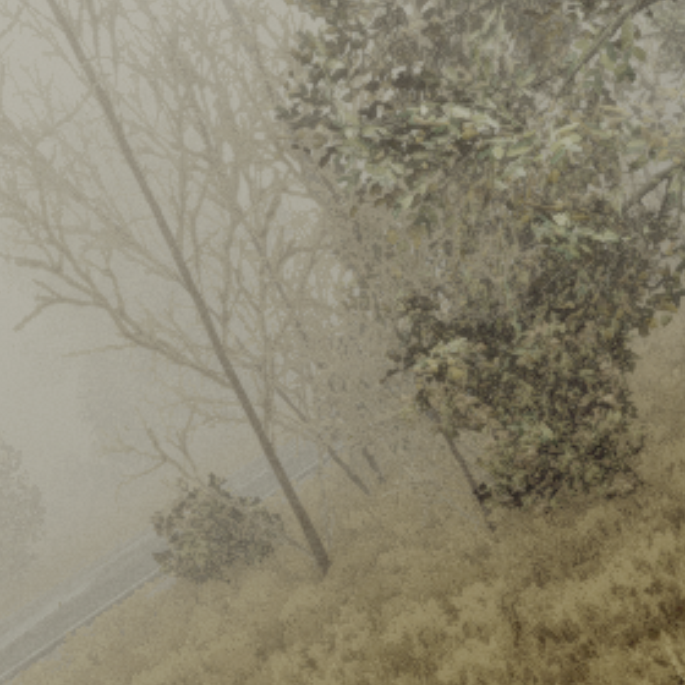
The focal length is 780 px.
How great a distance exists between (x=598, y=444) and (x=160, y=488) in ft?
85.3

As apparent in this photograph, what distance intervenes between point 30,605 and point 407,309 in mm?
18257

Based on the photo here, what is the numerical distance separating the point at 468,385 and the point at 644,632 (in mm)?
3068

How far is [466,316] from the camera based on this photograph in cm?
999

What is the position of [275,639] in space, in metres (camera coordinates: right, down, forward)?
(-0.91, 4.11, 10.60)

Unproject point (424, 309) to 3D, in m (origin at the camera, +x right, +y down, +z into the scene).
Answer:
(0.94, -0.35, 8.89)

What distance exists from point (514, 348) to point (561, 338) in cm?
60

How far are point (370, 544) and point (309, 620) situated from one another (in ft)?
7.54

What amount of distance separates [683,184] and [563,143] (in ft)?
12.8

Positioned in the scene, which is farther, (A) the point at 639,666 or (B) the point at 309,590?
(B) the point at 309,590

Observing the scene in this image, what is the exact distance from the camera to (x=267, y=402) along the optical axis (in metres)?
11.5

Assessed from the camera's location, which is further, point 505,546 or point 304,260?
point 304,260

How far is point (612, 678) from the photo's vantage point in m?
5.62

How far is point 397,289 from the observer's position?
1046 cm

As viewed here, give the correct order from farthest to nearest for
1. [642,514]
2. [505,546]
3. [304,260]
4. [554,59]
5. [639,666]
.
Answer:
1. [304,260]
2. [554,59]
3. [505,546]
4. [642,514]
5. [639,666]

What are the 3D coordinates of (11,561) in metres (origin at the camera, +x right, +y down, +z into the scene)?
(-10.96, 7.33, 25.81)

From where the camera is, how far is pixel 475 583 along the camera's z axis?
7.94 meters

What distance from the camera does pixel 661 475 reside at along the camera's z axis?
935 cm

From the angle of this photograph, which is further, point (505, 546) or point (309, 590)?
point (309, 590)

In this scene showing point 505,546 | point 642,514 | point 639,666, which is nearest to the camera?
point 639,666

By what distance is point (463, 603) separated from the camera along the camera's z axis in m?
7.97

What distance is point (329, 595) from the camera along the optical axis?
10.6 metres
